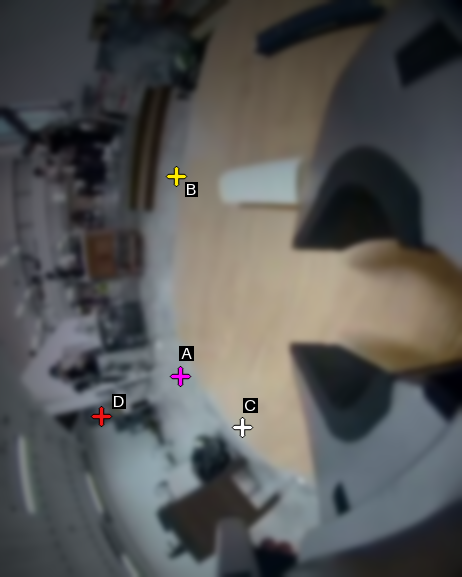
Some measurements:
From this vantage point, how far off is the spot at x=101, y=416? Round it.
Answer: About 3.3 m.
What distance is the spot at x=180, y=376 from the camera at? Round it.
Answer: About 1.7 m.
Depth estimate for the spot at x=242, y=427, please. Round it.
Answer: About 0.3 m.
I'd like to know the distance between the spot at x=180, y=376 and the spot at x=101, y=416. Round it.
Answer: About 4.3 m.
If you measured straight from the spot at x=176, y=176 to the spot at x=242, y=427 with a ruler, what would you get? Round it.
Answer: About 1.6 m.
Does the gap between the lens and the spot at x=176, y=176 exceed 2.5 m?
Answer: Nope.
